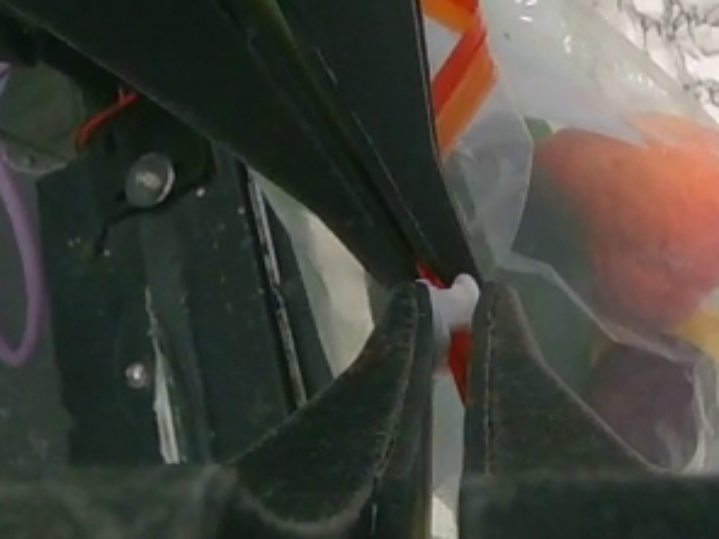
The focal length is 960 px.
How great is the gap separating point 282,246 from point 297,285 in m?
0.024

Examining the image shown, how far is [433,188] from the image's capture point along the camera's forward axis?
5.80 inches

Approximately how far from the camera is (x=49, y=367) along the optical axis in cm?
53.0

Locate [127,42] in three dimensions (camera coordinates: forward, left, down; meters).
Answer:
(0.115, 0.027, -0.027)

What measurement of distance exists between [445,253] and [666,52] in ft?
0.954

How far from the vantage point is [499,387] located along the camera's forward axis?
0.100 metres

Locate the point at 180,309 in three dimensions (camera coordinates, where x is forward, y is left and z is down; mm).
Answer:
(499, 87, 19)

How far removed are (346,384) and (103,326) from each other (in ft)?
1.431

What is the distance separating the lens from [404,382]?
103 millimetres

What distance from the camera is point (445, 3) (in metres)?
0.194

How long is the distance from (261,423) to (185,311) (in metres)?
0.073

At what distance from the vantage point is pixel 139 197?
0.523m

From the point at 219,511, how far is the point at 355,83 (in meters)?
0.097

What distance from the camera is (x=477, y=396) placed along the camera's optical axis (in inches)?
3.88

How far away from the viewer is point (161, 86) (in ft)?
0.399

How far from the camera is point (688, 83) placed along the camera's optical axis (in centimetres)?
39.6

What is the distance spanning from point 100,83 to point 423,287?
1.464ft

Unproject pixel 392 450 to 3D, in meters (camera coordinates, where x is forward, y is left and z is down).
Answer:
(0.086, -0.003, 0.016)
